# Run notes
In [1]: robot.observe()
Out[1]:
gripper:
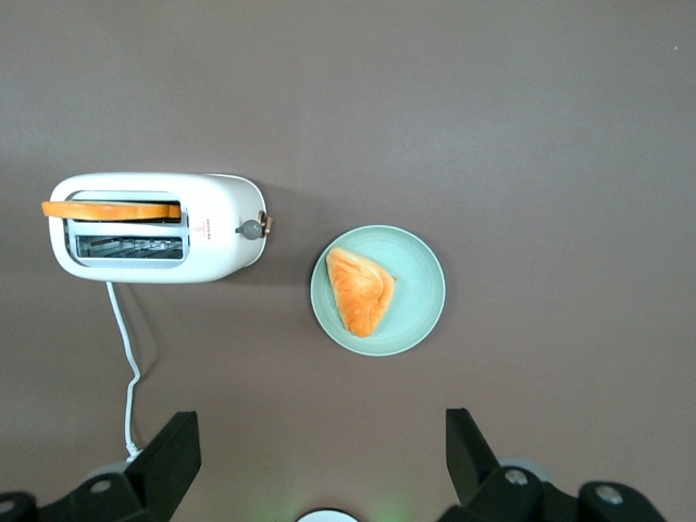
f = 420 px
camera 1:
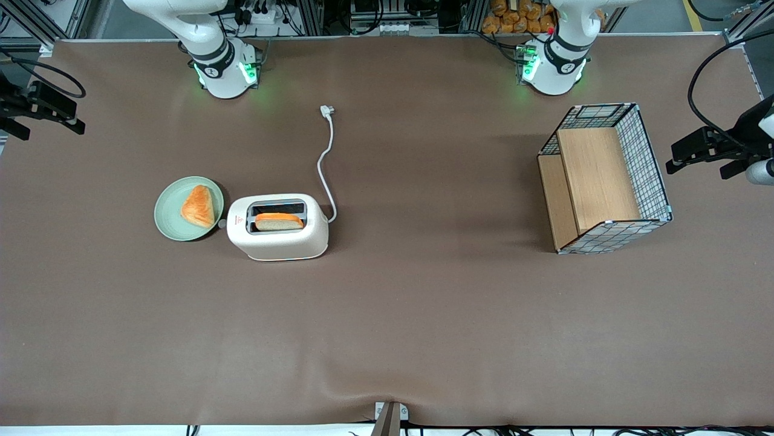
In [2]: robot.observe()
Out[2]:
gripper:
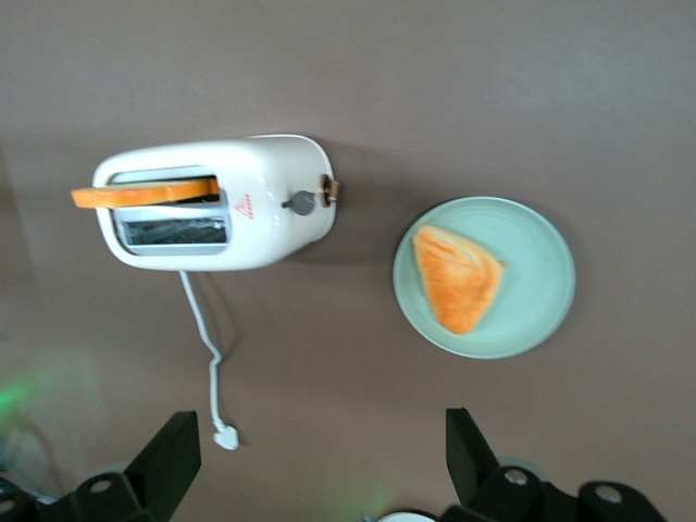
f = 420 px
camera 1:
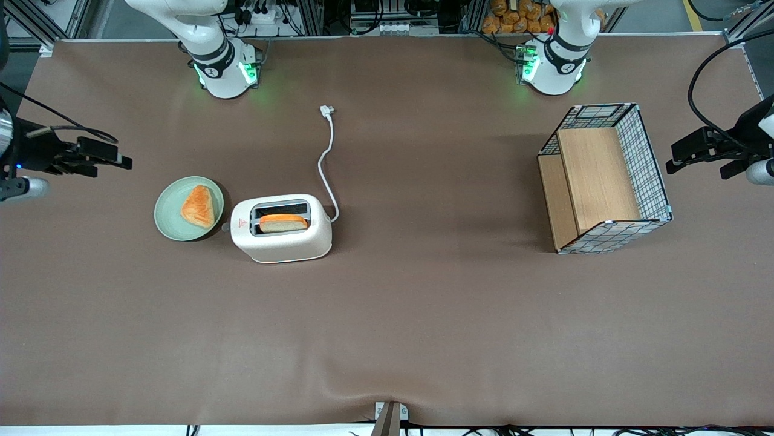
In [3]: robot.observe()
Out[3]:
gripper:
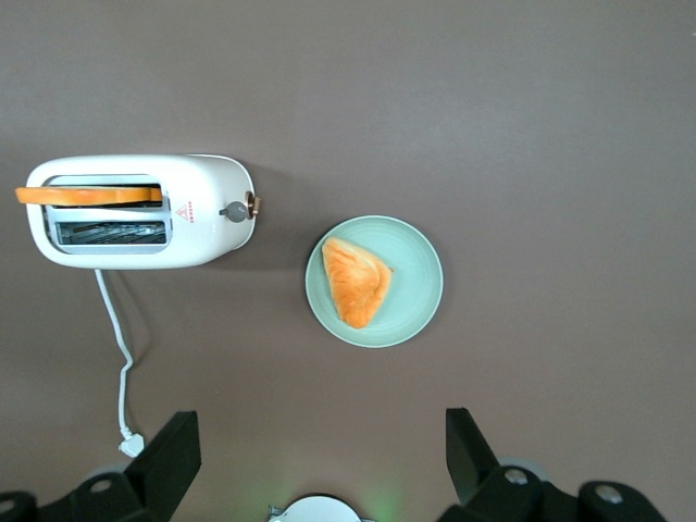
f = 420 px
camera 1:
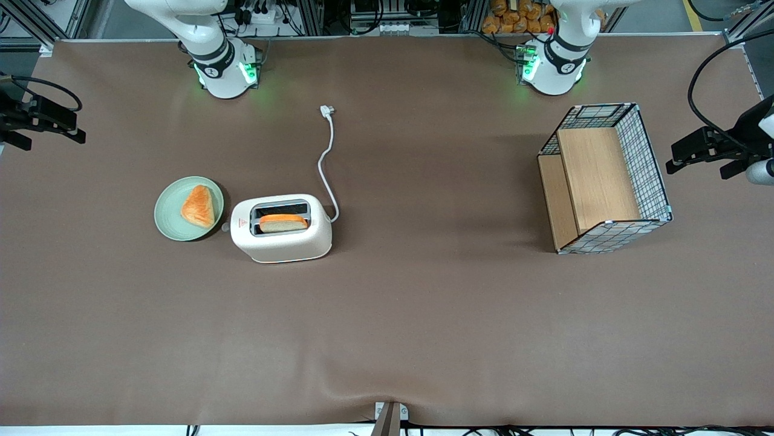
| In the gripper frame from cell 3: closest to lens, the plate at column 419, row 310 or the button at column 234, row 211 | the button |
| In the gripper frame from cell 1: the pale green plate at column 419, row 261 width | 0.204 m |
